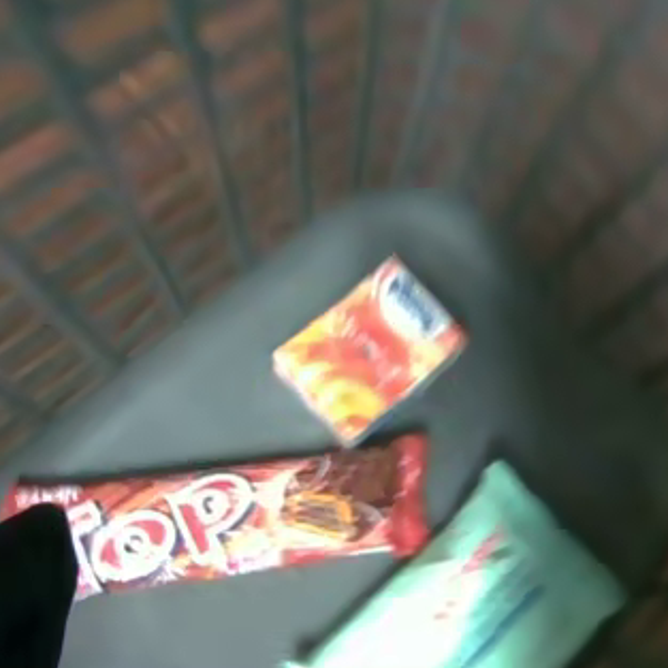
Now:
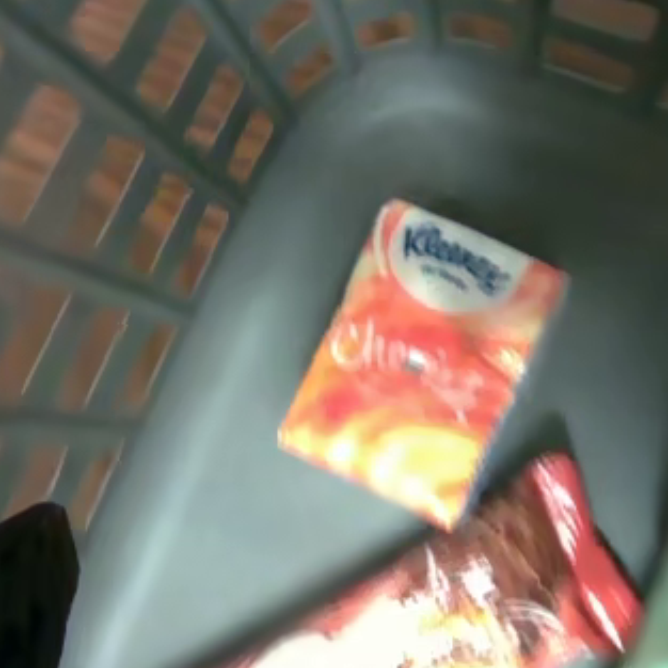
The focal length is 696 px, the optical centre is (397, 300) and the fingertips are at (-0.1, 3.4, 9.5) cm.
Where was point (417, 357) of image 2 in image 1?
[371, 346]
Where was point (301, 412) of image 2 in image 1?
[294, 347]
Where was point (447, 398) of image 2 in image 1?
[377, 374]
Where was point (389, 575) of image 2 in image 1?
[298, 462]
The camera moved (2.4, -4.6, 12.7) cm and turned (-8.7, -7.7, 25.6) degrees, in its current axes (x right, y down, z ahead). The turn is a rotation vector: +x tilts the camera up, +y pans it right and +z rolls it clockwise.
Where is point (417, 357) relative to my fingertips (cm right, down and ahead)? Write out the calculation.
Same point in image 1: (371, 346)
Lens distortion: small
Without the rotation = (371, 346) rotated by (8.7, 7.7, -25.6) degrees = (461, 229)
Parallax in y = 229 - 357 = -128 px
Pixels from centre = 229 - 300 = -71 px
Depth = (focal length * move down - pixels from centre * move ahead) / parallax = (696 * (-4.6) - (-71) * 12.7) / (-128) = (-3201.6 - (-901.7)) / (-128) = -2299.9 / (-128) = 18.0 cm
Right of the camera = (x - centre x) * depth / focal length = (417 - 397) * 18.0 / 696 = 0.5 cm
Down from the camera = (y - centre y) * depth / focal length = (357 - 300) * 18.0 / 696 = 1.5 cm
From the fingertips = (right, down, depth) - fingertips = (0.5, 1.5, 18.0) - (-0.1, 3.4, 9.5) = (0.6, -1.9, 8.5) cm
If I closed now, would that point be between the fingertips? no
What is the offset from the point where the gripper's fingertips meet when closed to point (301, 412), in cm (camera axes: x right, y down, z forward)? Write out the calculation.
Same point in image 1: (294, 347)
Lens distortion: small
Without the rotation = (294, 347) rotated by (8.7, 7.7, -25.6) degrees = (392, 263)
Parallax in y = 263 - 412 = -149 px
Pixels from centre = 263 - 300 = -37 px
Depth = (focal length * move down - pixels from centre * move ahead) / parallax = (696 * (-4.6) - (-37) * 12.7) / (-149) = (-3201.6 - (-469.9)) / (-149) = -2731.7 / (-149) = 18.3 cm
Right of the camera = (x - centre x) * depth / focal length = (301 - 397) * 18.3 / 696 = -2.5 cm
Down from the camera = (y - centre y) * depth / focal length = (412 - 300) * 18.3 / 696 = 2.9 cm
From the fingertips = (right, down, depth) - fingertips = (-2.5, 2.9, 18.3) - (-0.1, 3.4, 9.5) = (-2.4, -0.5, 8.8) cm
If I closed now, would that point be between the fingertips? no
